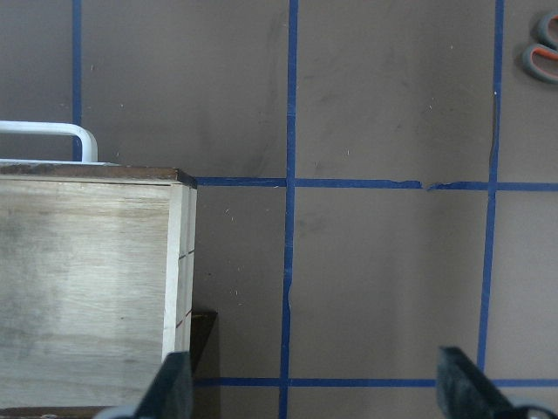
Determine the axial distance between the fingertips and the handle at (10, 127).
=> 16.3 centimeters.
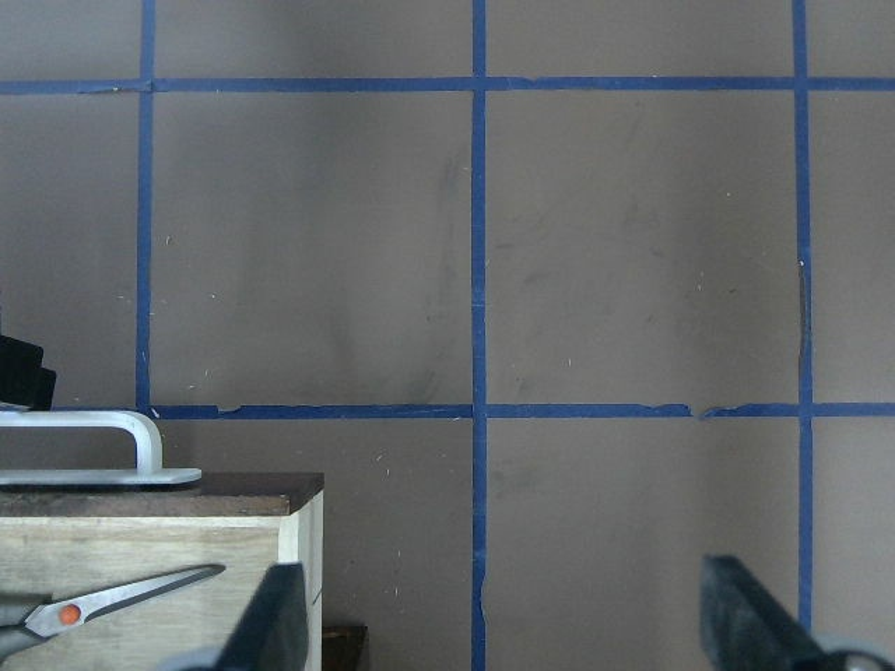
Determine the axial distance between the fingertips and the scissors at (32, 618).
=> 11.1 centimeters.
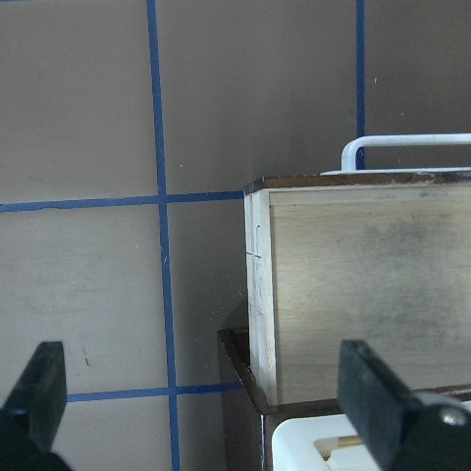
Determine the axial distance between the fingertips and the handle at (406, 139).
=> 25.9 centimeters.
